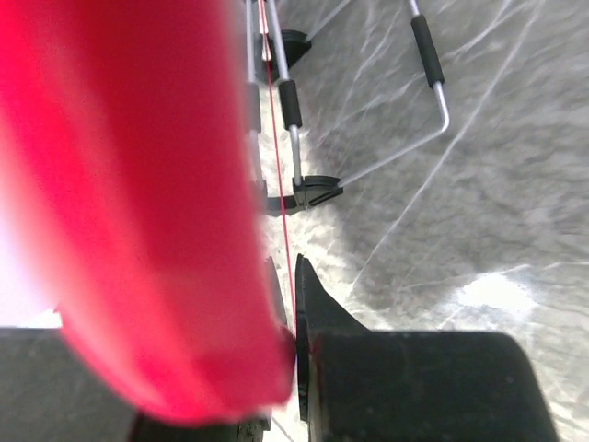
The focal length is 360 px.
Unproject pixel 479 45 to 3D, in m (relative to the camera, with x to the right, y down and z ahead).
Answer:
(0.110, -0.108, 0.222)

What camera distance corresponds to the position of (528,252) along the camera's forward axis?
207 millimetres

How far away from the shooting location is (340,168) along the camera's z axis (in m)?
0.311

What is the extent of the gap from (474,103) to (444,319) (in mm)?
143

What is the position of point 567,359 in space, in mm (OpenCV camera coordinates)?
(144, 76, 195)

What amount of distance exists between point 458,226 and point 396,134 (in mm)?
82

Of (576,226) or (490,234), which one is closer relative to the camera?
(576,226)

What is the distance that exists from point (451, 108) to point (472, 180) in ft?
0.164

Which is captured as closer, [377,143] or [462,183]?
[462,183]

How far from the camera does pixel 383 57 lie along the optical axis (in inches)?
10.75

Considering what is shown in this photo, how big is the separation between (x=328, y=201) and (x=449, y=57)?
0.477 ft

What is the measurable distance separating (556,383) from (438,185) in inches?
5.23

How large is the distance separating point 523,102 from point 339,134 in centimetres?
14.1

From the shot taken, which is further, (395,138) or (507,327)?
(395,138)

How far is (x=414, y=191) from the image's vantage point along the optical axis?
25.9 centimetres

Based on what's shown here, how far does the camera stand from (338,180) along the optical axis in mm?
311

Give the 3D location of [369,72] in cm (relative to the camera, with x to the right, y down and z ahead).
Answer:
(5.3, -11.5, 28.3)

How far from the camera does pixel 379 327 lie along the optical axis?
28.8 centimetres

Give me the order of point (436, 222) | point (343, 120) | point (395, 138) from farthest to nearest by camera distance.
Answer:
point (343, 120), point (395, 138), point (436, 222)

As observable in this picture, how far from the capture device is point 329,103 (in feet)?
1.041

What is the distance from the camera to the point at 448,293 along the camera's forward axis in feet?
0.799

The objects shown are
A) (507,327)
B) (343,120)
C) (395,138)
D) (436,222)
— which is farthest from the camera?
(343,120)

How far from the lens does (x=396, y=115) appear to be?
0.268 metres
